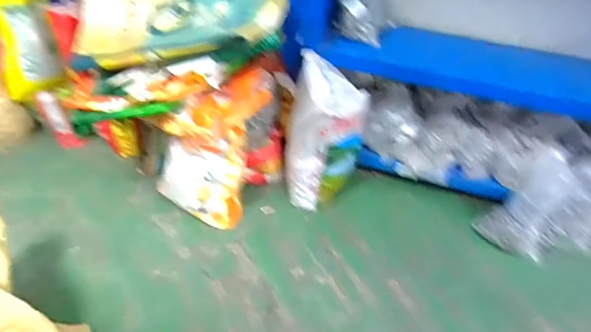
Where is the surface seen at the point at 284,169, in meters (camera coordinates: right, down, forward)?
(-0.051, 0.016, 1.684)

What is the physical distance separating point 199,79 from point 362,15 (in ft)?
2.224

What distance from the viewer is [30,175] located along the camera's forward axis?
1721 mm

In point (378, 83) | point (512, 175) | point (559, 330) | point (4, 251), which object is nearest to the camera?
point (4, 251)

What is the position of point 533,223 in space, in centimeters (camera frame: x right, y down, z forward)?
(83.0, 20.3, 133.2)

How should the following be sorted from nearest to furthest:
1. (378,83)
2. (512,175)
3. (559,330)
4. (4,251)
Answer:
(4,251)
(559,330)
(512,175)
(378,83)

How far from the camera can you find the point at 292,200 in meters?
1.572

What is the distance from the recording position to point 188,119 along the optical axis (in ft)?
4.307

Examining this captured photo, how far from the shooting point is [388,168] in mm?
1615

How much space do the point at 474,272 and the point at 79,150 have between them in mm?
1806

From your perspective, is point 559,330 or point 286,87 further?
point 286,87

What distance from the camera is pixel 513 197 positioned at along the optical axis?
4.586 ft

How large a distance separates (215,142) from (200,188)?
21.4 centimetres

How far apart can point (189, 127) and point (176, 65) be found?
0.685 ft

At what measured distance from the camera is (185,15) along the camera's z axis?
1293 millimetres

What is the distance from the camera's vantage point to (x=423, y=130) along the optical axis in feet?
5.337

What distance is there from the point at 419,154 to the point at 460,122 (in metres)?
0.206

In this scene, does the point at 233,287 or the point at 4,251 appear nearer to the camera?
the point at 4,251

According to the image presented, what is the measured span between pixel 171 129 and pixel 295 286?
70.6 cm

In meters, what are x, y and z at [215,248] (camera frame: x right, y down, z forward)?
(-0.293, 0.301, 1.390)

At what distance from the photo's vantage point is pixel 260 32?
1.195 m

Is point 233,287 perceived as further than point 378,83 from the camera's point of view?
No

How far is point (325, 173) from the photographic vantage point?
149.9 cm
